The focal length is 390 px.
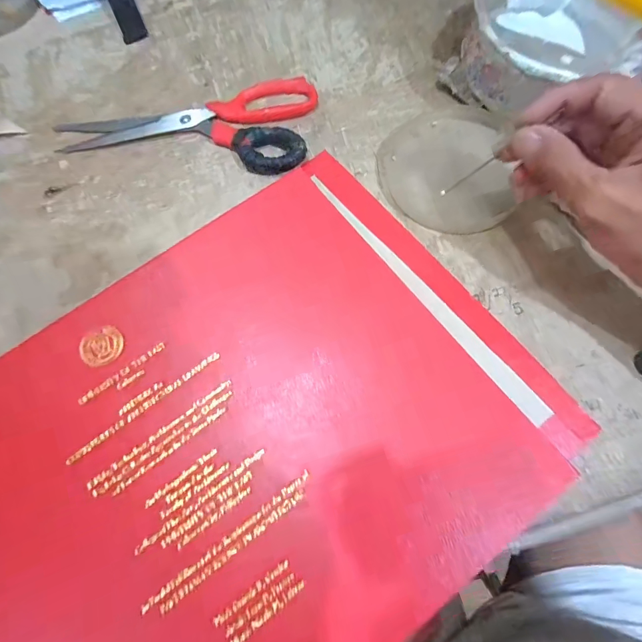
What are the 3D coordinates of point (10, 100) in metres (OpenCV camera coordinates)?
(-0.298, -0.212, 0.378)

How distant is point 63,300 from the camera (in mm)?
310

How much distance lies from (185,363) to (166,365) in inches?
0.52

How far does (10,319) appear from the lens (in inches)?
12.19

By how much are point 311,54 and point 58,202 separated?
270 millimetres

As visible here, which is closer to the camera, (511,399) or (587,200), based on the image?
(587,200)

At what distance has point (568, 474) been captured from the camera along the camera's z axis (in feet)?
0.840

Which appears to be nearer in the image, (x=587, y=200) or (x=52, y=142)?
(x=587, y=200)

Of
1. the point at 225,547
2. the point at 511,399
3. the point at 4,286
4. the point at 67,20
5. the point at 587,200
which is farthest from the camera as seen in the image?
the point at 67,20

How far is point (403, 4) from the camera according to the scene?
1.299ft

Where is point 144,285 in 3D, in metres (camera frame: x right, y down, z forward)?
(-0.133, -0.027, 0.297)

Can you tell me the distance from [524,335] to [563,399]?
0.168 ft

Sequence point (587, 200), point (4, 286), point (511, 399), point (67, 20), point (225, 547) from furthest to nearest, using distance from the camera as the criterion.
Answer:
point (67, 20), point (4, 286), point (511, 399), point (225, 547), point (587, 200)

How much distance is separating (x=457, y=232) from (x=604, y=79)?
128mm

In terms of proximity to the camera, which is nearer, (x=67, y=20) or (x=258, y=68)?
(x=258, y=68)

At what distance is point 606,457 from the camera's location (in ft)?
0.864

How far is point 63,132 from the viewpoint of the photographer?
366 mm

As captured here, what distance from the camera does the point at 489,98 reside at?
12.91 inches

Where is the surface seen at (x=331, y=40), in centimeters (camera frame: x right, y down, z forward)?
(1.0, -27.5, 38.5)

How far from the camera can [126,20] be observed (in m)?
0.393

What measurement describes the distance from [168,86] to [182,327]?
24.8 centimetres

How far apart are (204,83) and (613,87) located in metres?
0.330

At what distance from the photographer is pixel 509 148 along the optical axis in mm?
260
